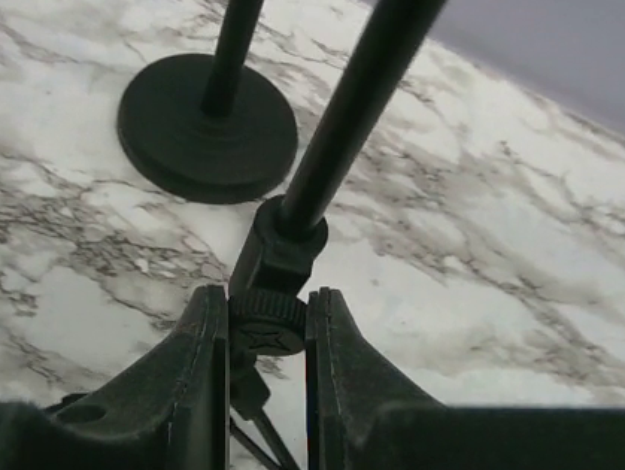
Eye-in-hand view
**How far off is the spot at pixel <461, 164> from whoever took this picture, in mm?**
419 mm, roughly.

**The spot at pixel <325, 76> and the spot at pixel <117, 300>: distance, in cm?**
Estimated: 22.8 cm.

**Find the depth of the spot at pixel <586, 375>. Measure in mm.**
I'd estimate 354 mm.

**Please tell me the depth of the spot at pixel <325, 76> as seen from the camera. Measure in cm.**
Estimated at 42.3 cm.

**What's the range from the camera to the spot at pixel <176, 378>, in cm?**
Estimated at 8.8 cm.

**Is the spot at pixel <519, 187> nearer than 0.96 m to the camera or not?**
Yep

